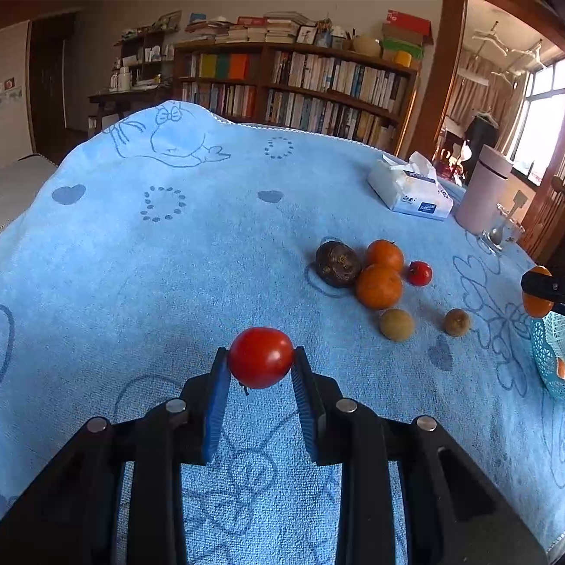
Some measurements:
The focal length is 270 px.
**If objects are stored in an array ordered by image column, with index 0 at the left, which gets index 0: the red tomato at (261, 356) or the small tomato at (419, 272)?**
The red tomato.

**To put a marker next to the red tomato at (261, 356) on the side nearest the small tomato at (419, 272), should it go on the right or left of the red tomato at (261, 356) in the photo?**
Right.

